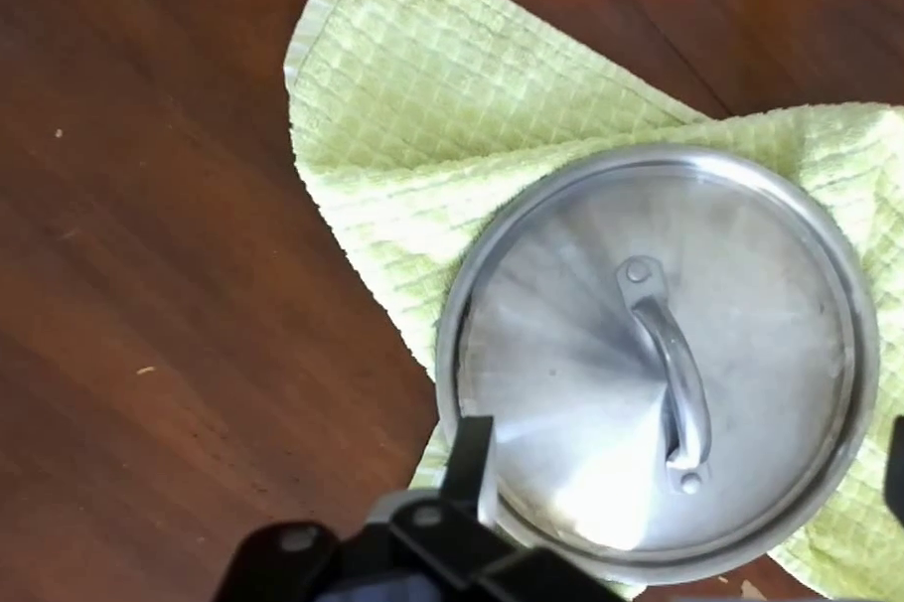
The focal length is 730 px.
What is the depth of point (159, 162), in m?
0.300
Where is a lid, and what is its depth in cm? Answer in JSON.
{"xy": [656, 346], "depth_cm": 28.8}
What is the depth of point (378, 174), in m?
0.287
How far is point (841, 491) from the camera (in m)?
0.345
